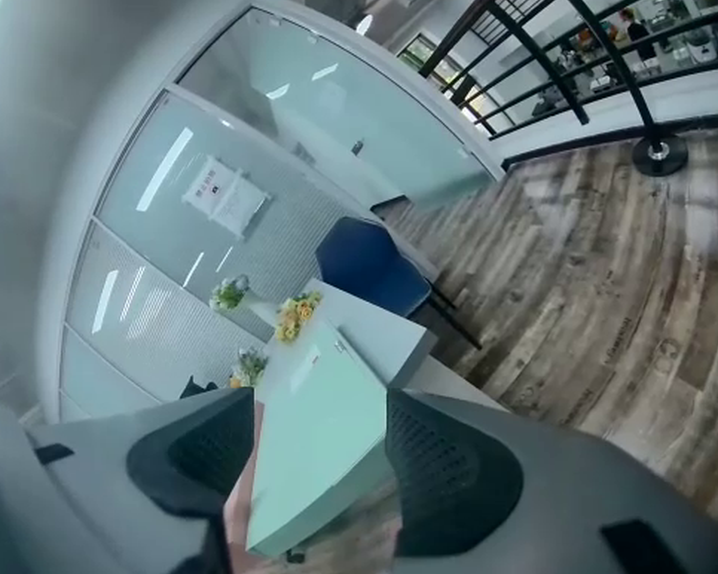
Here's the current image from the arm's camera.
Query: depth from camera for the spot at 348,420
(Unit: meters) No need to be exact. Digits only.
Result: 0.21
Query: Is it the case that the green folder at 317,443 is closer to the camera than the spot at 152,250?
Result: yep
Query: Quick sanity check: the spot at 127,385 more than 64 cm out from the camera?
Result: yep
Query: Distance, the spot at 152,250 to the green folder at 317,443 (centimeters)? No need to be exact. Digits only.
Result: 167
